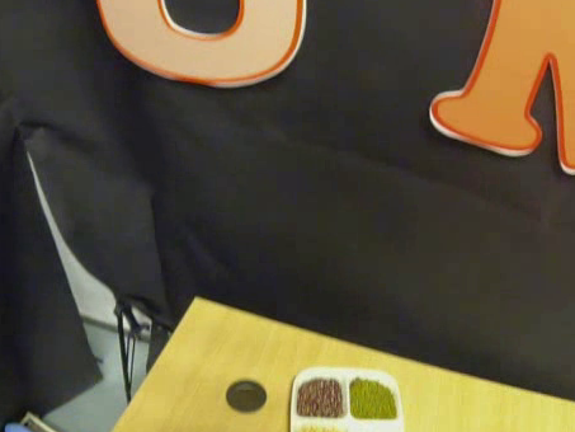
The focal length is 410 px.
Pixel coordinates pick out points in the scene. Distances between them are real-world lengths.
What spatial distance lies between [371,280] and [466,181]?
235mm

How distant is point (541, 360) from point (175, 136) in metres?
0.695

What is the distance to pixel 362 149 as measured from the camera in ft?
1.578

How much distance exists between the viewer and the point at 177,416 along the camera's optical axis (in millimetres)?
474

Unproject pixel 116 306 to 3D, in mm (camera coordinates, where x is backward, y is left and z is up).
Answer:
(-1017, 470, -275)

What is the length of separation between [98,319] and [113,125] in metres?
0.844

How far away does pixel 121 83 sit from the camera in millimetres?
582

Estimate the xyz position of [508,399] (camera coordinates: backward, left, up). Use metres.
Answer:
(-0.550, -0.392, -0.318)

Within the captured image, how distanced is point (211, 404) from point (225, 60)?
524 mm

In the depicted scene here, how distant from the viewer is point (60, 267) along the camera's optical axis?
36.01 inches

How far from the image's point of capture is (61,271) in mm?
922

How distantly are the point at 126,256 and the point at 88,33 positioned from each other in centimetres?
58.3

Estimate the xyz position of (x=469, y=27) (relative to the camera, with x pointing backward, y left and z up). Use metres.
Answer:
(-0.336, -0.186, 0.219)

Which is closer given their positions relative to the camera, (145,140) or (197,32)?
(197,32)

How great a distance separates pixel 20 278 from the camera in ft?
2.471

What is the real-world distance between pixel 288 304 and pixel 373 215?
28.3 cm

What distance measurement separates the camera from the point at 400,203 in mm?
502

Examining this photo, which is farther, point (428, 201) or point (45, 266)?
point (45, 266)

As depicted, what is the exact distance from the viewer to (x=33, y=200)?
0.753 meters

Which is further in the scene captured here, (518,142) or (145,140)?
(145,140)

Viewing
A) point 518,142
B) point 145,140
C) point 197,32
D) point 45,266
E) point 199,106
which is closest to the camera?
point 518,142

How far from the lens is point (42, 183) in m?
0.745

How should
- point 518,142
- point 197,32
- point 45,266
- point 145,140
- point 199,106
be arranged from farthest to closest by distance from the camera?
point 45,266, point 145,140, point 199,106, point 197,32, point 518,142
